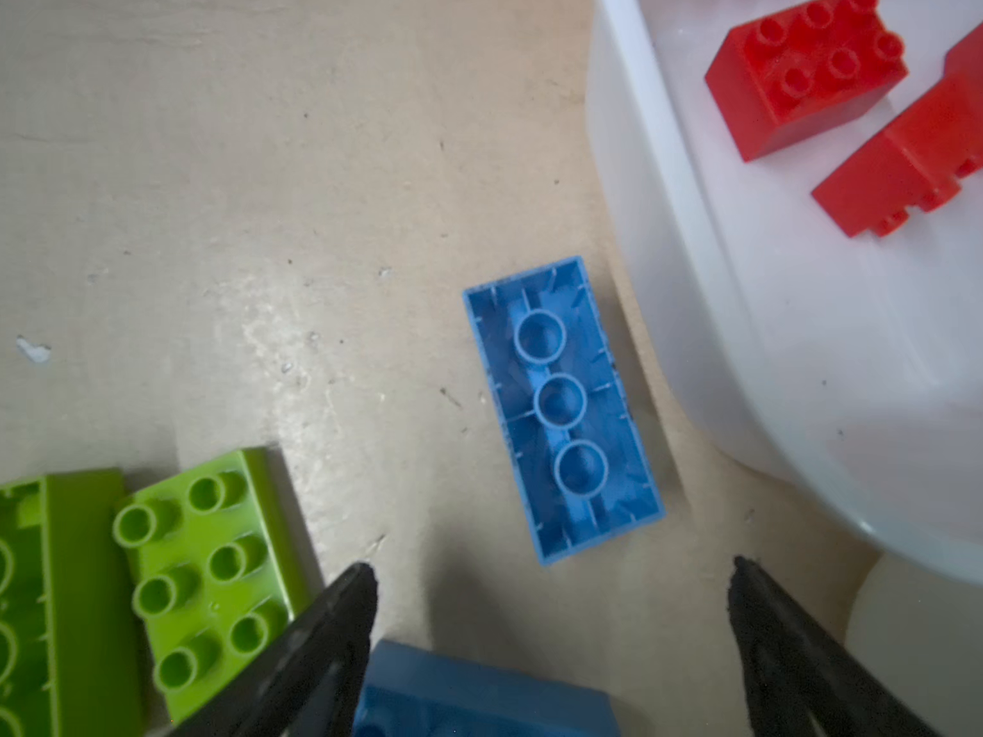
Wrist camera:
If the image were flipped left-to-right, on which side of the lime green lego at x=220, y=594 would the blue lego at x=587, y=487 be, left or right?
Left.
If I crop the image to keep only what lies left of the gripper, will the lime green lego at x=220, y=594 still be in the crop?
Yes.
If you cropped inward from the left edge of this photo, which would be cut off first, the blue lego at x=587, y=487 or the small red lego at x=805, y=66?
The blue lego.
